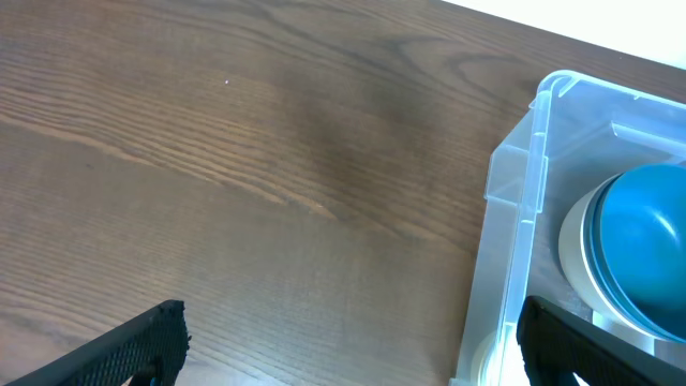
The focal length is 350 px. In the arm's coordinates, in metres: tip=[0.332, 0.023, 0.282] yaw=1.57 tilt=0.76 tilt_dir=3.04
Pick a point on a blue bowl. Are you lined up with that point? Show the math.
Blue bowl: at (637, 239)
Going straight down, the gripper lands at: (317, 304)
Offset right in the image ≈ 0.349 m
Offset up in the image ≈ 0.070 m
Image right, in the arm's axes = (cos(yaw), sin(yaw)) = (cos(1.57), sin(1.57)) = (0.001, 1.000)
Image up, in the arm's axes = (-sin(yaw), cos(yaw)) = (-1.000, 0.001)
Move = offset right × image right + offset up × image up = 0.349 × (0.001, 1.000) + 0.070 × (-1.000, 0.001) = (-0.070, 0.349) m
New position = tip + move = (0.332, 0.023) + (-0.070, 0.349) = (0.262, 0.372) m
Distance to move = √((-0.070)² + 0.349²) = 0.356 m
Lined up (within 0.02 m)? 0.356 ≥ 0.02, so no
